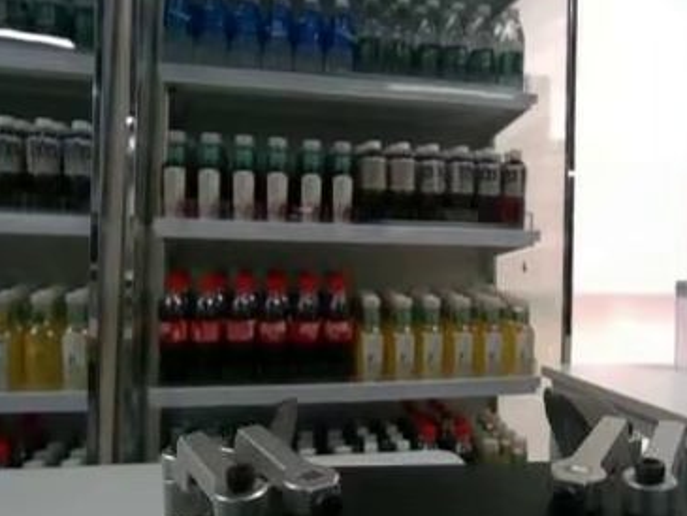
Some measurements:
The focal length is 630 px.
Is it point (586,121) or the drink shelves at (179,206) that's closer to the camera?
drink shelves at (179,206)

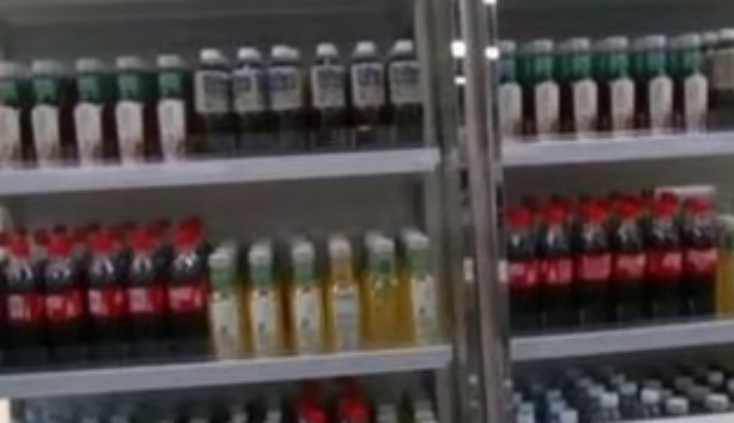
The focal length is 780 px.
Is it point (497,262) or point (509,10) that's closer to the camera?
point (497,262)

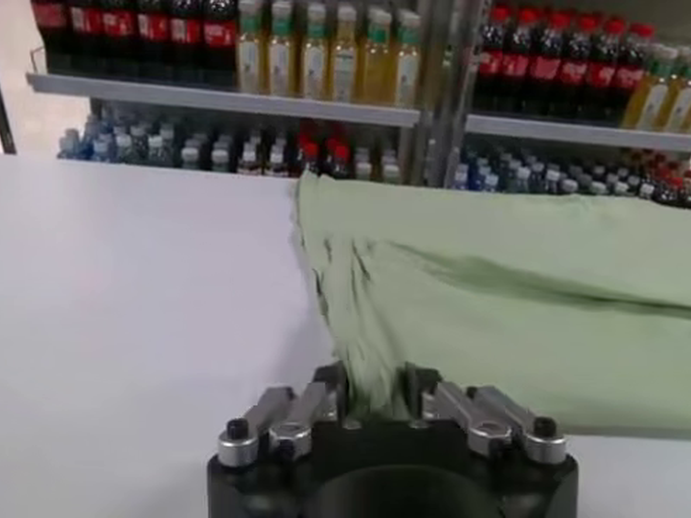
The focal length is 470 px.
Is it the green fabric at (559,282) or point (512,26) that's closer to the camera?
green fabric at (559,282)

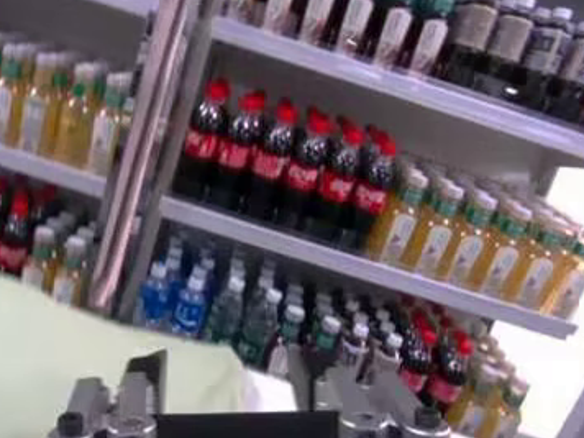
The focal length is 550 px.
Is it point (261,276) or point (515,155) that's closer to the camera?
point (261,276)

